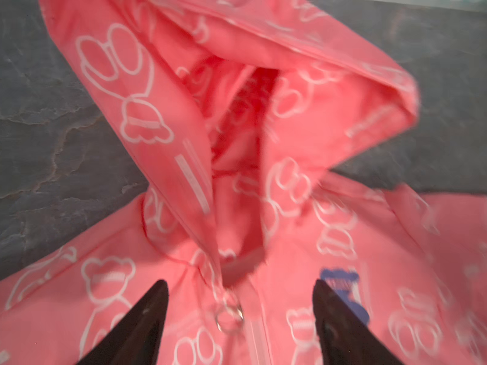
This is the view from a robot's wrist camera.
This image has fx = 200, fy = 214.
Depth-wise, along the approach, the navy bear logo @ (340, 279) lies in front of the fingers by 6.4 cm.
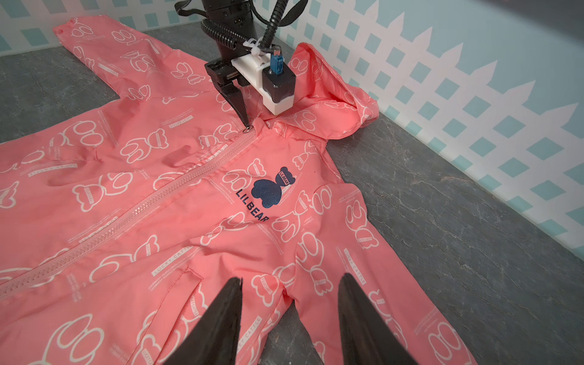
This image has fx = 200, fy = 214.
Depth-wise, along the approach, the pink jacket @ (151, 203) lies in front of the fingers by 15.8 cm.
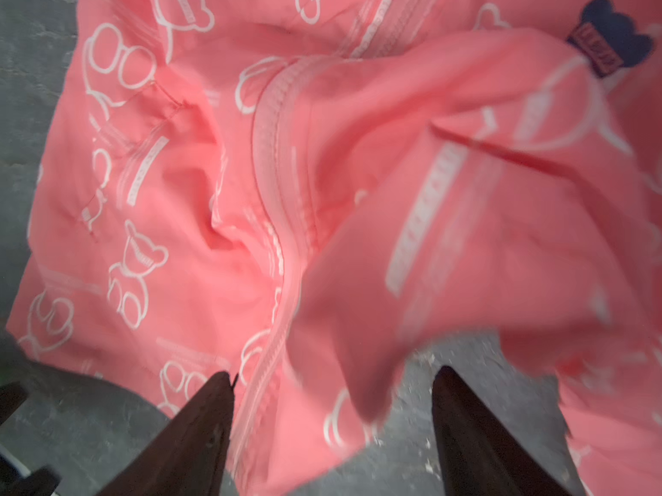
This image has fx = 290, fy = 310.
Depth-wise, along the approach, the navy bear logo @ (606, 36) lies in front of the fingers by 8.5 cm.
